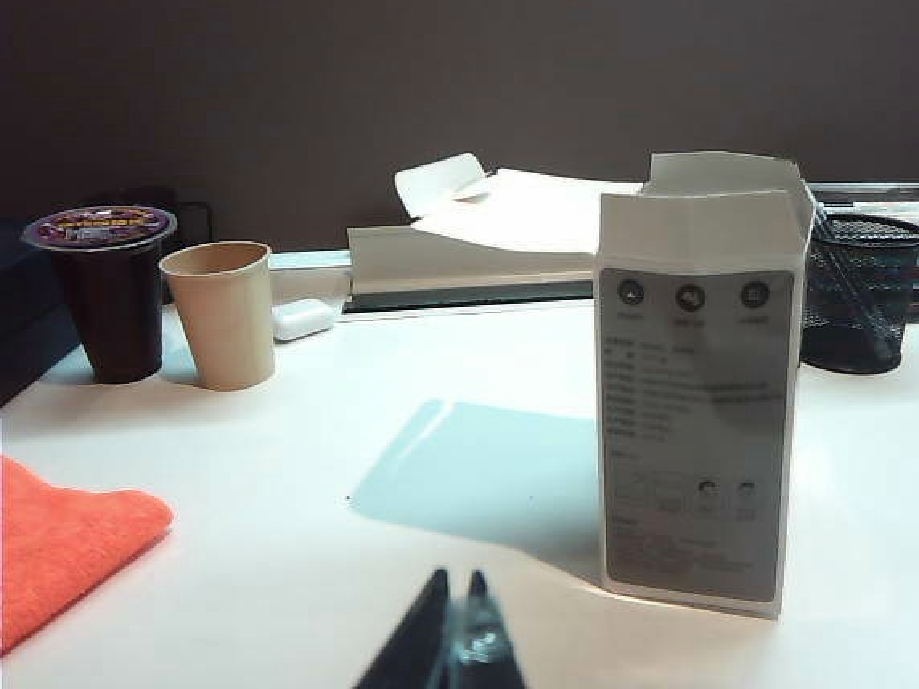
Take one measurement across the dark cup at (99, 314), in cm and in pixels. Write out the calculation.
True size: about 12.9 cm
Opposite edges: (99, 207), (99, 381)
Apparent size = 381 - 207 = 174 px
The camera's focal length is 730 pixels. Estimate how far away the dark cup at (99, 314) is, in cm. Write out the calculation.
Depth = focal length * true size / apparent size = 730 * 12.9 / 174 = 54.1 cm
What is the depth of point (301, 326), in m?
0.616
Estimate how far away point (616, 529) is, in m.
0.327
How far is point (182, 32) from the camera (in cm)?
67.4
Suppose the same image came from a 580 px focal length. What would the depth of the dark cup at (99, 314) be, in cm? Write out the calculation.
Depth = focal length * true size / apparent size = 580 * 12.9 / 174 = 43.0 cm
